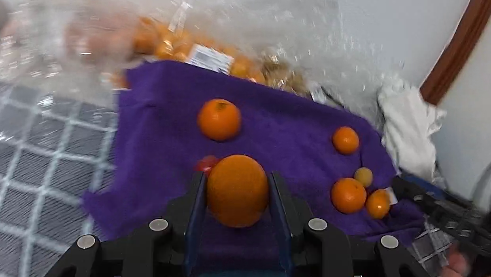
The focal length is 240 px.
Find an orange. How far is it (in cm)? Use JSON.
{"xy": [237, 192], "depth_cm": 10.4}
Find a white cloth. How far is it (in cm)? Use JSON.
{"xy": [413, 121], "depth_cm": 35.9}
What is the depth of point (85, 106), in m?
0.21
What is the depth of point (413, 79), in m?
0.56
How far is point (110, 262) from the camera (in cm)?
6.0
